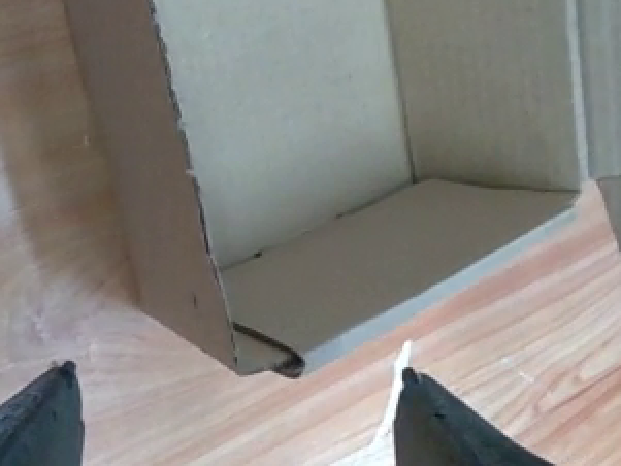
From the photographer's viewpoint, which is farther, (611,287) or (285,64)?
(611,287)

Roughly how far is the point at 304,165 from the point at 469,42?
0.05 m

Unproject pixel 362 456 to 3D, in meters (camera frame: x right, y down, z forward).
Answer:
(0.015, 0.066, 0.259)

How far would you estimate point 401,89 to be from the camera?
24.9cm

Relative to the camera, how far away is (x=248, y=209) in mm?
220

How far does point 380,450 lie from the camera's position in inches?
10.41

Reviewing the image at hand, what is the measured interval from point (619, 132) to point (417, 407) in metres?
0.11

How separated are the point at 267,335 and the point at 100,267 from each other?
0.145 feet

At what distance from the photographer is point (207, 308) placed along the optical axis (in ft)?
0.56

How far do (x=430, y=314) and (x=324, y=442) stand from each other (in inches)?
2.03

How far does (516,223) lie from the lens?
0.21 m

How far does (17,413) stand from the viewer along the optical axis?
114 millimetres

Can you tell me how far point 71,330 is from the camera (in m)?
0.19

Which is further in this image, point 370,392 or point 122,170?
point 370,392

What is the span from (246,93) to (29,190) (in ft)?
0.20

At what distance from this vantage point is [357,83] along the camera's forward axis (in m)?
0.24

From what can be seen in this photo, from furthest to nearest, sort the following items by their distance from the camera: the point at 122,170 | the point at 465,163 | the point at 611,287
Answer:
the point at 611,287, the point at 465,163, the point at 122,170

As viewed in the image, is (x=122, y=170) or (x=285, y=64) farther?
(x=285, y=64)

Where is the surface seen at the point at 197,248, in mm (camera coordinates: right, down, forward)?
(-22, 3, 171)

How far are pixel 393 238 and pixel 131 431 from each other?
0.08m

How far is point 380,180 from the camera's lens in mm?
249

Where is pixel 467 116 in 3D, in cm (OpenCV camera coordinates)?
(4.0, -3.0, 23.8)

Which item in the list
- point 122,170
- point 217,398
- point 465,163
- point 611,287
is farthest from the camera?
point 611,287
